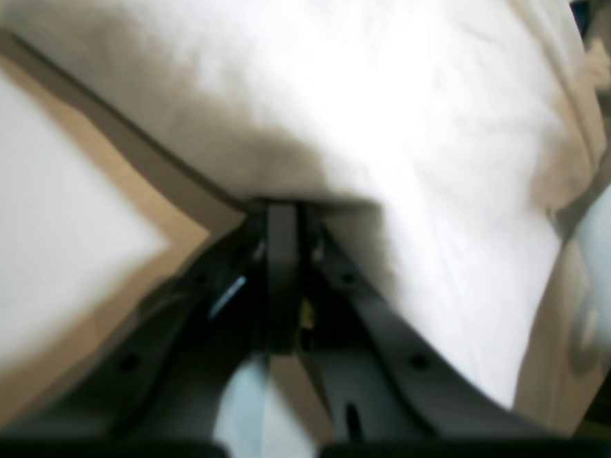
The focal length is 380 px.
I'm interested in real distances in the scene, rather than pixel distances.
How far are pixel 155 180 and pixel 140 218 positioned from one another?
0.040 feet

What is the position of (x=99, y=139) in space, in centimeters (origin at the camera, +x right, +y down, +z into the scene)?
(-5.7, -2.5, 9.9)

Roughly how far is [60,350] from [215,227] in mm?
54

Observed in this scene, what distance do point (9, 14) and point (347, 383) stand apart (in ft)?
0.394

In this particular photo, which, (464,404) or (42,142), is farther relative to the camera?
(42,142)

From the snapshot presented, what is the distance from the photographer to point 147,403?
55mm

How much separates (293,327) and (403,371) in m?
0.043

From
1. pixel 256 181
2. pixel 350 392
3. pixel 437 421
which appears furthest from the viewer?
pixel 256 181

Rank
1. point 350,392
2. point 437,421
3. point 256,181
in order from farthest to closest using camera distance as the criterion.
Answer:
1. point 256,181
2. point 350,392
3. point 437,421

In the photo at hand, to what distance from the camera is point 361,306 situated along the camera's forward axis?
0.078 m

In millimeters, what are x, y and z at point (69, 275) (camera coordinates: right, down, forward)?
(-62, 12, 94)

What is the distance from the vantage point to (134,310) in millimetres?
103

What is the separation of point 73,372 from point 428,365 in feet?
0.291

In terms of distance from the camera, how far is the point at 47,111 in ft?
0.304

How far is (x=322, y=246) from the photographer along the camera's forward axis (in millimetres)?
99

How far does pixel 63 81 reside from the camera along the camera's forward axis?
0.095 m

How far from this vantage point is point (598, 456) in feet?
0.133

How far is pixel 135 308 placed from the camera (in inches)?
4.05

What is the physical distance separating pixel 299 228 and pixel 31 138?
0.243 ft

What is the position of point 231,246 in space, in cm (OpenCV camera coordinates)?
(-2.0, 0.5, 9.8)

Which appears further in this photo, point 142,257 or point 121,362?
point 142,257

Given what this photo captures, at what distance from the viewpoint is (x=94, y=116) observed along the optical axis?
0.098 meters

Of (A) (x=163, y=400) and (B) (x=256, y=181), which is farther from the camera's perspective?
(B) (x=256, y=181)
